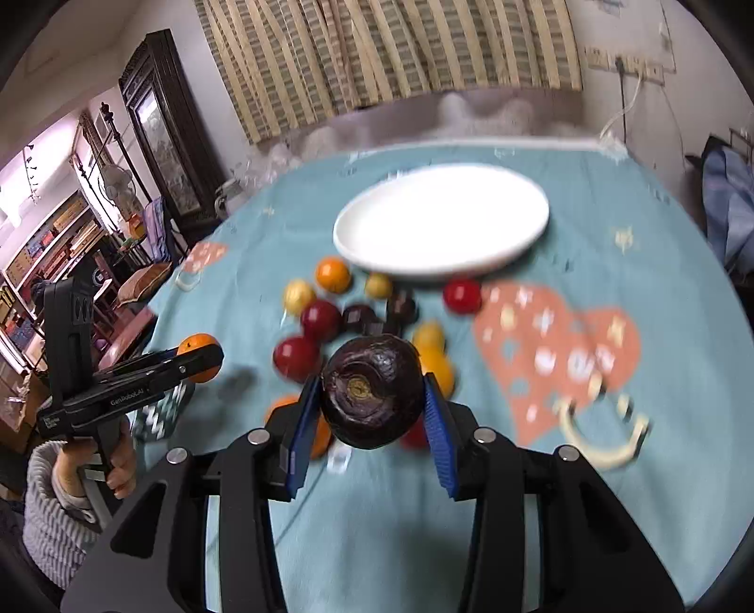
The dark fruit at 372,384 is roughly 39 millimeters across.
